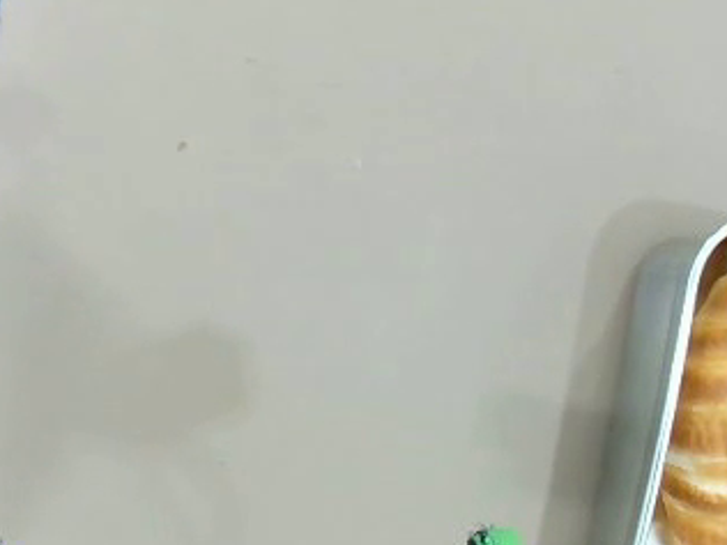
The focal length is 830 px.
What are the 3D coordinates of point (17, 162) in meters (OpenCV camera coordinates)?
(-0.126, -0.042, 0.286)

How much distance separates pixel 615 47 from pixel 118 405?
24.7cm

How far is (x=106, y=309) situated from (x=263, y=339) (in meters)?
0.060

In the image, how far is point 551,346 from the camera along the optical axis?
33.6cm

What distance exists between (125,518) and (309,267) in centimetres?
12.1

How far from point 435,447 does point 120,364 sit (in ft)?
0.420

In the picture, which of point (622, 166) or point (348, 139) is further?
point (622, 166)

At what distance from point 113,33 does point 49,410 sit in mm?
143

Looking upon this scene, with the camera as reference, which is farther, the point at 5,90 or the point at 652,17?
the point at 652,17

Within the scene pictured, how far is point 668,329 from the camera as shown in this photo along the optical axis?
12.26 inches

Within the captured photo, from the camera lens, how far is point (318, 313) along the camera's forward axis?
31.4 cm

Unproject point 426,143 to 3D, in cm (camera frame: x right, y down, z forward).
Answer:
(2.5, -5.0, 31.8)

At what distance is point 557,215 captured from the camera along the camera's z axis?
0.332 m

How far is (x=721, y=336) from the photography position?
325mm

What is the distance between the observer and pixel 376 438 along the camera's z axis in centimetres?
32.3

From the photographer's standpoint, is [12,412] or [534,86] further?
[534,86]

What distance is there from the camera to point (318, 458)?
0.319m

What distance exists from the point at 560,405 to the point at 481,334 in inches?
1.87

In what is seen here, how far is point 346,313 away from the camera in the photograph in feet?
1.039

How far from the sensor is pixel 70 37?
28.7 centimetres

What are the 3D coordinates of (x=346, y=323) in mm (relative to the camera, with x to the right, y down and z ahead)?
(-6, 19, 317)
